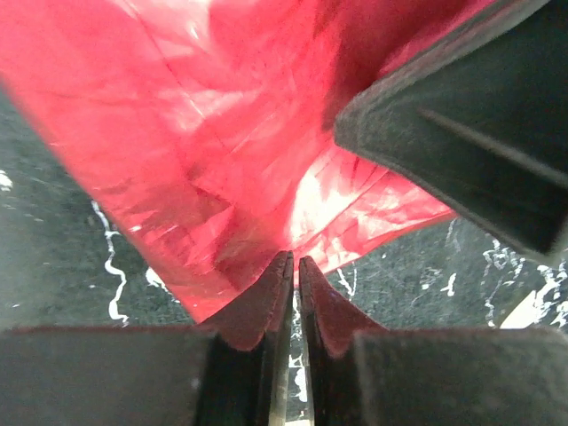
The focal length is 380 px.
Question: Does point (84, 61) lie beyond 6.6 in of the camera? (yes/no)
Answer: no

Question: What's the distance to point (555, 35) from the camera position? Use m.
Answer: Roughly 0.077 m from the viewpoint.

